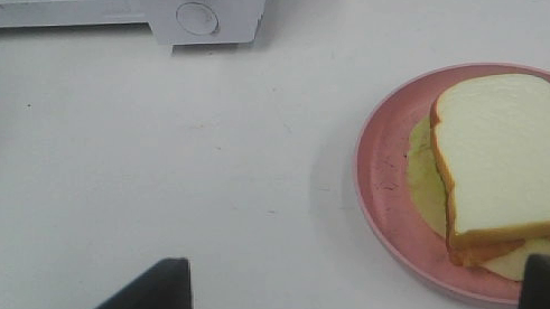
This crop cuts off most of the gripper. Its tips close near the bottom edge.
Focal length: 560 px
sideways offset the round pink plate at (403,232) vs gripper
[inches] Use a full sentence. Measured sideways from the fingers, the position of the round pink plate at (403,232) is 1.5 inches to the right.
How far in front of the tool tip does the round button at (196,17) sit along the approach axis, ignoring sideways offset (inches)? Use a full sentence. The along-axis distance from the fingertips to the round button at (196,17) works out to 16.2 inches.
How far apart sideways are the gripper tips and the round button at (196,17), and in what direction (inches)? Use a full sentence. The off-center distance of the round button at (196,17) from the gripper centerline is 5.2 inches to the left.
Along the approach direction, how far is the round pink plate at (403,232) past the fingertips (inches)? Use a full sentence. The axial distance from the jaws to the round pink plate at (403,232) is 9.3 inches.
